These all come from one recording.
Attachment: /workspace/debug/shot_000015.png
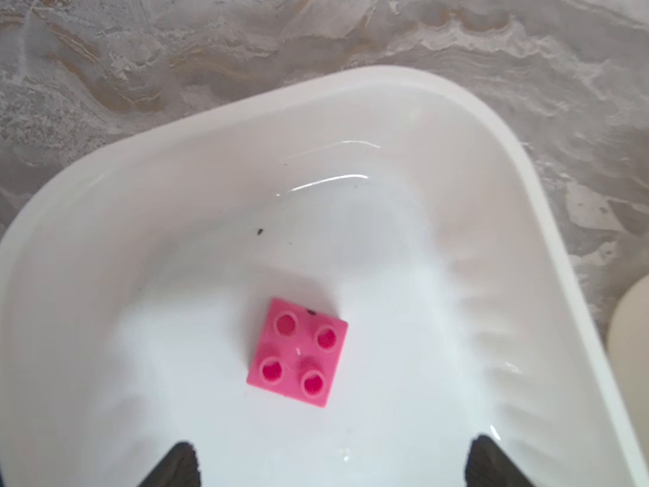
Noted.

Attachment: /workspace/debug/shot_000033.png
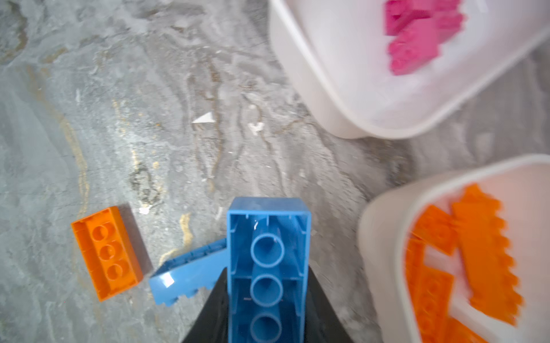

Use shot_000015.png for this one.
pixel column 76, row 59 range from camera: 17.3 centimetres
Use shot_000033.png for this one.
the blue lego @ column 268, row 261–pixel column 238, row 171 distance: 11.5 centimetres
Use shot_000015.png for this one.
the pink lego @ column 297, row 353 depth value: 15.5 centimetres
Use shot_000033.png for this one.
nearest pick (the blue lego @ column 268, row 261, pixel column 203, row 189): the blue lego @ column 268, row 261
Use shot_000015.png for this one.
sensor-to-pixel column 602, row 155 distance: 20.6 centimetres
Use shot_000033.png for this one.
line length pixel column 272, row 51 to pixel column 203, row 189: 14.2 centimetres
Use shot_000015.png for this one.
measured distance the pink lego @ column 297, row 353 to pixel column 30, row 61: 16.0 centimetres
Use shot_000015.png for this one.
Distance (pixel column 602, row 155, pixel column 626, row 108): 3.0 centimetres
